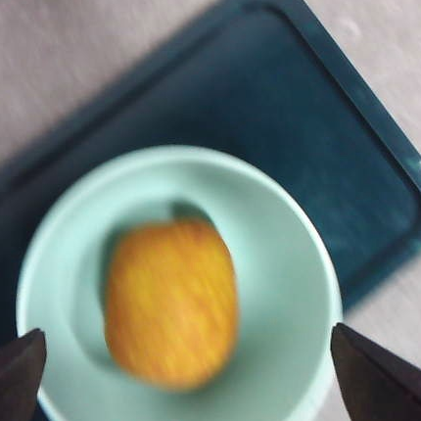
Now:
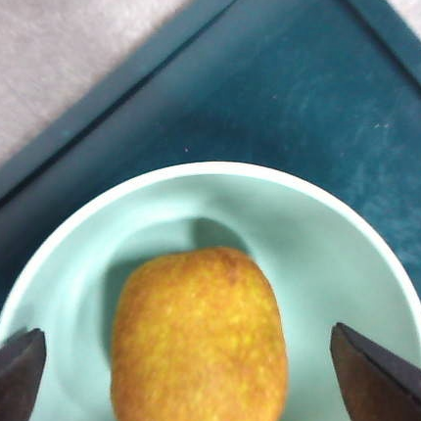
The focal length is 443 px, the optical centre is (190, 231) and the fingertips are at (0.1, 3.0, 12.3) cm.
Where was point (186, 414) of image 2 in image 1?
[162, 341]
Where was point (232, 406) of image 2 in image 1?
[197, 337]
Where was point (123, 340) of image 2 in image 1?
[116, 285]
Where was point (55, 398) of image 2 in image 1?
[59, 333]
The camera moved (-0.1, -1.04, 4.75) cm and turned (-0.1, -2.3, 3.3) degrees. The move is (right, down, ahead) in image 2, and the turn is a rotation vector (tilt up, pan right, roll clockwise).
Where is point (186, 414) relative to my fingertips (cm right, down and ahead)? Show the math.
Match in image 1: (162, 341)
Lens distortion: small
Corrected for the turn = (162, 341) rotated by (0.1, 2.3, -3.3) degrees = (186, 341)
Shift in y = 341 − 414 = -73 px
Pixels from centre = 341 − 231 = 110 px
Depth = (focal length × move down − pixels from centre × move ahead) ÷ shift = (443 × (-1.04) − 110 × 4.75) ÷ (-73) = (-460.72 − 522.5) ÷ (-73) = -983.22 ÷ (-73) = 13.5 cm
Right of the camera = (x − centre x) × depth ÷ focal length = (186 − 190) × 13.5 ÷ 443 = -0.1 cm
Down from the camera = (y − centre y) × depth ÷ focal length = (414 − 231) × 13.5 ÷ 443 = 5.6 cm
Offset = (right, down, depth) − fingertips = (-0.1, 5.6, 13.5) − (0.1, 3.0, 12.3) = (-0.2, 2.6, 1.2) cm
Would closing now pinch that exact spot? no
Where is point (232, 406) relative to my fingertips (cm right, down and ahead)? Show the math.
Match in image 1: (197, 337)
Lens distortion: small
Corrected for the turn = (197, 337) rotated by (0.1, 2.3, -3.3) degrees = (221, 335)
Shift in y = 335 − 406 = -71 px
Pixels from centre = 335 − 231 = 104 px
Depth = (focal length × move down − pixels from centre × move ahead) ÷ shift = (443 × (-1.04) − 104 × 4.75) ÷ (-71) = (-460.72 − 494) ÷ (-71) = -954.72 ÷ (-71) = 13.4 cm
Right of the camera = (x − centre x) × depth ÷ focal length = (232 − 190) × 13.4 ÷ 443 = 1.3 cm
Down from the camera = (y − centre y) × depth ÷ focal length = (406 − 231) × 13.4 ÷ 443 = 5.3 cm
Offset = (right, down, depth) − fingertips = (1.3, 5.3, 13.4) − (0.1, 3.0, 12.3) = (1.2, 2.3, 1.1) cm
Would closing now pinch that exact spot? no
